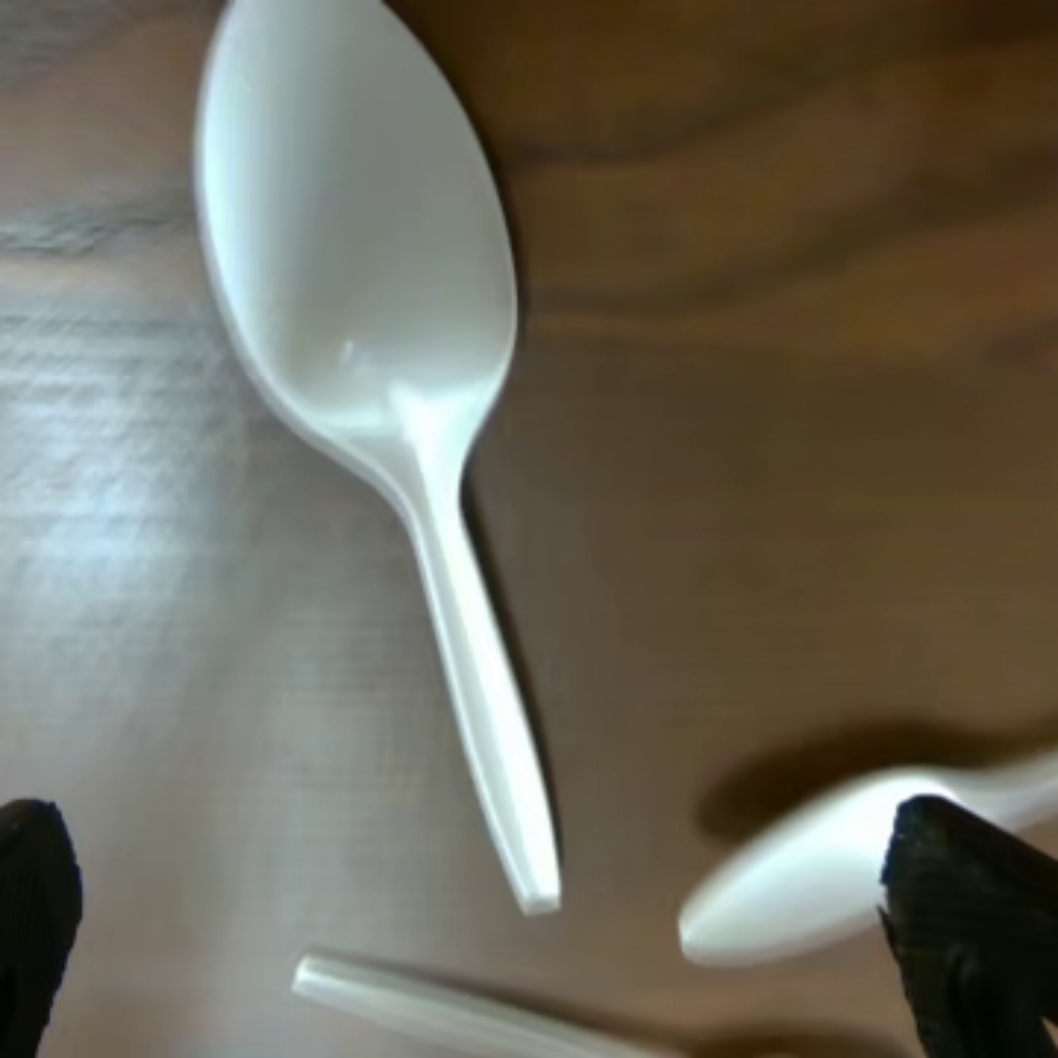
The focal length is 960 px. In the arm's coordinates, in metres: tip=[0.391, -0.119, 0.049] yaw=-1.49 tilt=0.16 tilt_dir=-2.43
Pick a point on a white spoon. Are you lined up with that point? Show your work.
White spoon: pixel (357, 239)
Where the gripper would land: (426, 546)
Offset right in the picture: about -0.008 m
Offset up in the picture: about 0.047 m
Picture right, in the arm's axes = (cos(yaw), sin(yaw)) = (cos(-1.49), sin(-1.49)) = (0.081, -0.997)
Picture up, in the arm's axes = (-sin(yaw), cos(yaw)) = (0.997, 0.081)
Move = offset right * picture right + offset up * picture up = -0.008 * (0.081, -0.997) + 0.047 * (0.997, 0.081) = (0.046, 0.012) m
Goal = tip + move = (0.391, -0.119) + (0.046, 0.012) = (0.437, -0.107) m
Distance to move = sqrt(0.046^2 + 0.012^2) = 0.048 m
Lined up (within 0.02 m)? 0.048 >= 0.02, so no
